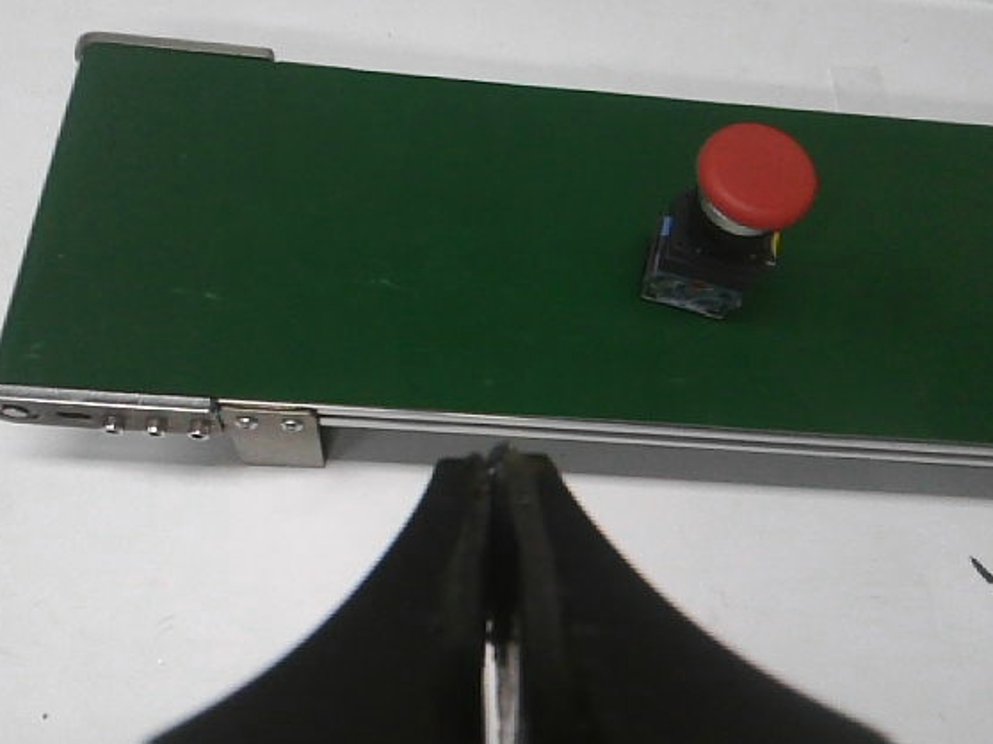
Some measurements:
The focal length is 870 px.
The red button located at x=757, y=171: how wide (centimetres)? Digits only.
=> 3.8
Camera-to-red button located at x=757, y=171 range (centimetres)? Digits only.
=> 27.9
